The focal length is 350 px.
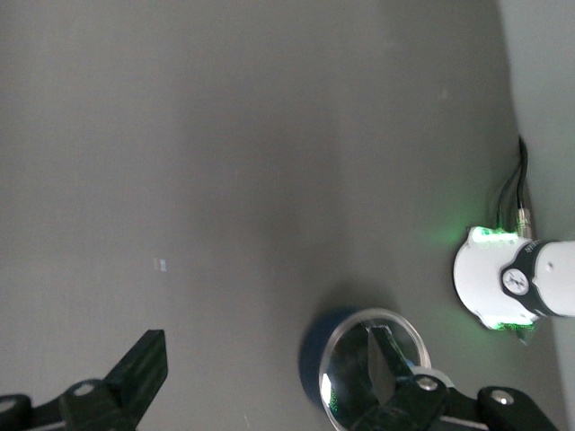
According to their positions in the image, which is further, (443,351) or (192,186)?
(443,351)

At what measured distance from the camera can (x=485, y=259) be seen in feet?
1.98

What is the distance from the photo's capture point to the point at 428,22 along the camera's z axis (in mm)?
705

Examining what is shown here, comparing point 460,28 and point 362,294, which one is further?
point 460,28

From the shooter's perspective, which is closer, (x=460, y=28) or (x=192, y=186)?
(x=192, y=186)

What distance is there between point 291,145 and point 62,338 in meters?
0.40

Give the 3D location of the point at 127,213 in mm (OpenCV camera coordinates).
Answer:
(-213, -8, 452)

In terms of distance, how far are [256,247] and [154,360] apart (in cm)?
37.2

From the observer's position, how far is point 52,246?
416mm

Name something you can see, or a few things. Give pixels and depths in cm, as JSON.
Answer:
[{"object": "saucepan", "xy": [359, 360], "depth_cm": 46.1}]

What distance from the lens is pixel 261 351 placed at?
491 millimetres

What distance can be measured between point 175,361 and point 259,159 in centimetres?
30.5

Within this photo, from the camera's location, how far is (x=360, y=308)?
557 mm

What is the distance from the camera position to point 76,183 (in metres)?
0.43

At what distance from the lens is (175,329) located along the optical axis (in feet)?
1.49

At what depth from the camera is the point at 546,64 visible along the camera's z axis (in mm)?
732

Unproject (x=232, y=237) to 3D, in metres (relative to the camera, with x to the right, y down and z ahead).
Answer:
(-0.083, 0.026, 0.498)

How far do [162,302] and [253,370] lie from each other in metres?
0.16
